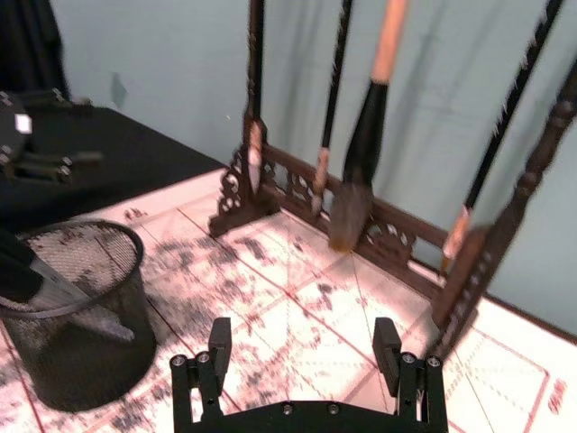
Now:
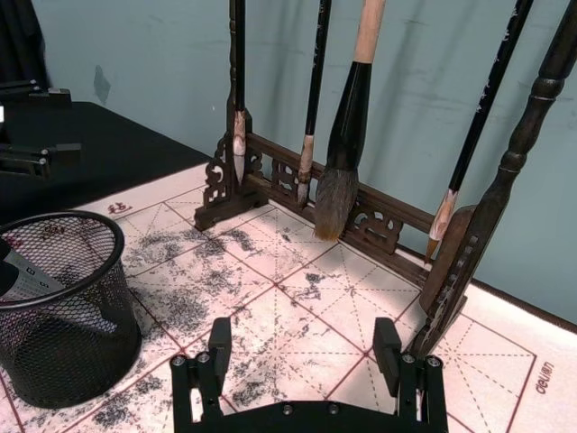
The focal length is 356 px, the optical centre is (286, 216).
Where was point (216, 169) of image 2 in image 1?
[231, 178]
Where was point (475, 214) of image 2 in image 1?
[489, 232]
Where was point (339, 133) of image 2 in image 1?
[355, 148]
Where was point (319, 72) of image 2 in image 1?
[336, 90]
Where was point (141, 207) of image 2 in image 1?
[156, 213]
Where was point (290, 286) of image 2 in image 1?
[302, 296]
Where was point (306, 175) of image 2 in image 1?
[320, 187]
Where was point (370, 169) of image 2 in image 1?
[384, 181]
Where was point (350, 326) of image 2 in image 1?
[361, 337]
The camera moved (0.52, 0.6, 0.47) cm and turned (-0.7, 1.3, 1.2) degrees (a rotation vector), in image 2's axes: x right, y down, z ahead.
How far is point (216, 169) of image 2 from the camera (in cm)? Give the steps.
In image 1: (231, 178)
Lens distortion: small
Without the rotation = (231, 178) rotated by (0.7, -1.3, -1.2) degrees = (222, 175)
Shift in x = 222 - 216 = 6 px, too small to triangulate
Depth ~ 38.8 cm
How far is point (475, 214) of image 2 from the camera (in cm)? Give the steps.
In image 1: (489, 232)
Lens distortion: small
Without the rotation = (489, 232) rotated by (0.7, -1.3, -1.2) degrees = (479, 223)
Shift in y = 223 - 214 = 9 px, too small to triangulate
Depth ~ 22.2 cm
